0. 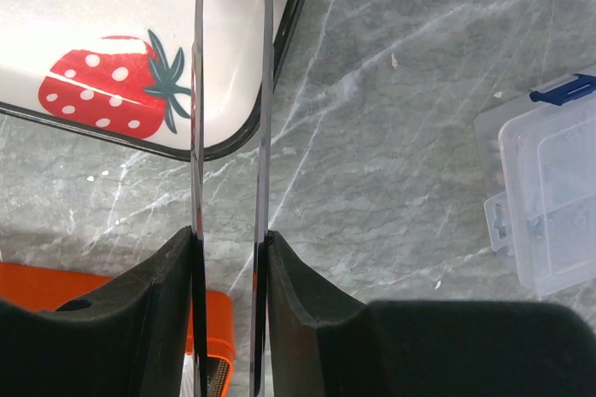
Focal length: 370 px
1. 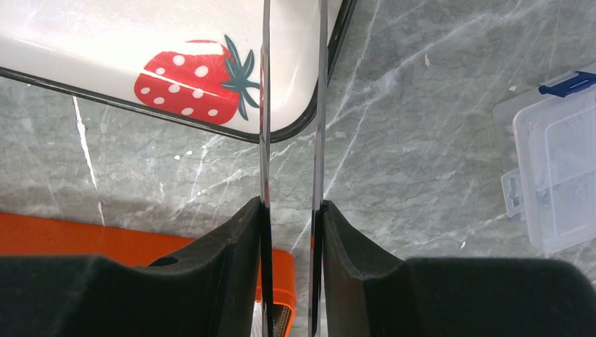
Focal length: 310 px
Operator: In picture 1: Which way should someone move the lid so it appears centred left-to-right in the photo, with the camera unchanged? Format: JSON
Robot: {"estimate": "left"}
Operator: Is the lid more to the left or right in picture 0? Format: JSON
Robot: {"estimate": "right"}
